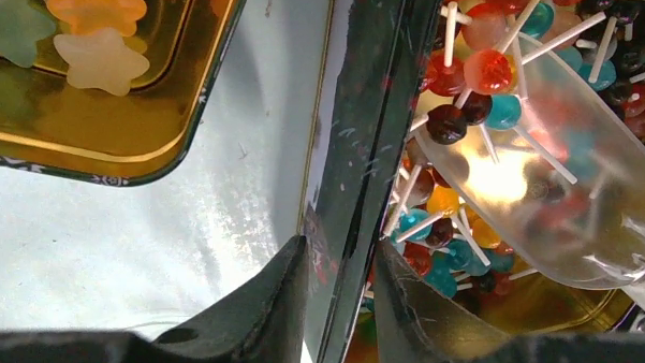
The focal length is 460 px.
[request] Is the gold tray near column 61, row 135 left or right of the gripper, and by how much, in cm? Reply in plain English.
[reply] For the gold tray near column 61, row 135: 6.0 centimetres left.
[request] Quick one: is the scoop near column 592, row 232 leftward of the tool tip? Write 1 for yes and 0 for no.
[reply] 0
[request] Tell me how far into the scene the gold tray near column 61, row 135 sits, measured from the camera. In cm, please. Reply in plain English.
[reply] Somewhere near 10.1 centimetres.
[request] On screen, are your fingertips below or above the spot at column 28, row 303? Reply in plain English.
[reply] In the 2D image, the fingertips are above the spot at column 28, row 303.
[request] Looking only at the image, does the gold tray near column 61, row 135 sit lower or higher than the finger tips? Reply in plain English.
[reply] In the image, the gold tray near column 61, row 135 appears higher than the finger tips.
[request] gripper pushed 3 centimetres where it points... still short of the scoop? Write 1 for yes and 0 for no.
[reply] 0
